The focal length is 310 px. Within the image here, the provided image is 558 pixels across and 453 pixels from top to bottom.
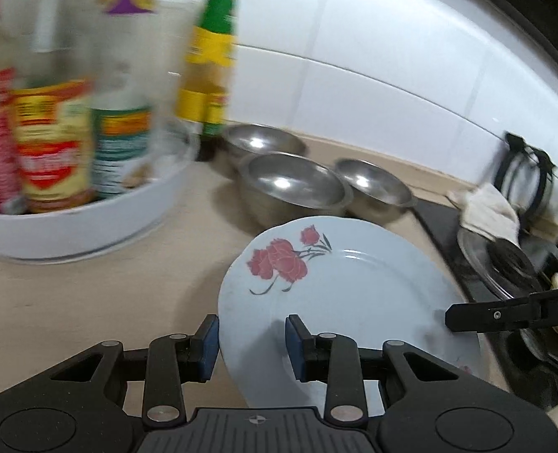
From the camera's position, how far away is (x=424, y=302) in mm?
184

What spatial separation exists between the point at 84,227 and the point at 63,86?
11.1 cm

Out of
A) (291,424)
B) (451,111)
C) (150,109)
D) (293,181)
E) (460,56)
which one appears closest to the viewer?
(291,424)

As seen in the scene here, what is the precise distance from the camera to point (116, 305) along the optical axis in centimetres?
20.4

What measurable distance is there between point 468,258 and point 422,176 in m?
0.224

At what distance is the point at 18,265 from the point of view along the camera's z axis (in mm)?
197

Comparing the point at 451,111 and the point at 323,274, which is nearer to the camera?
the point at 323,274

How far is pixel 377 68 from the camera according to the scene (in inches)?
17.08

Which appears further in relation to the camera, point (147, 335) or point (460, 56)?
point (460, 56)

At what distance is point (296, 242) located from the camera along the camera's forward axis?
19.4 cm

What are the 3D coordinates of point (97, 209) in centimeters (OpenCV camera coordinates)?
(-13.9, -1.5, 20.7)

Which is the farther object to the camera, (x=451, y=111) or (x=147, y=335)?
(x=451, y=111)

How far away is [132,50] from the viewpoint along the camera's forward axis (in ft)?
0.623

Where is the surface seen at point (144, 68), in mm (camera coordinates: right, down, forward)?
(-107, -131, 208)

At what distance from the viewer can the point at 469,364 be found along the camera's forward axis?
0.148m

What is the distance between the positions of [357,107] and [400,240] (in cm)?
34.0

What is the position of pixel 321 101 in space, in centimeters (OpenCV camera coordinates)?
(7.0, -20.3, 46.4)

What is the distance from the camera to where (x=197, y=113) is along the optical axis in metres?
0.374

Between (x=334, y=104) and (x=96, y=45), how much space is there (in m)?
0.379

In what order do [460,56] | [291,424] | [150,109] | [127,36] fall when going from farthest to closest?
[460,56] > [150,109] > [127,36] > [291,424]

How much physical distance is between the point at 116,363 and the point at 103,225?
17.7cm

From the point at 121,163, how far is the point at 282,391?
0.713 feet

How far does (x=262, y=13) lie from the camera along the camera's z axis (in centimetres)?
37.1
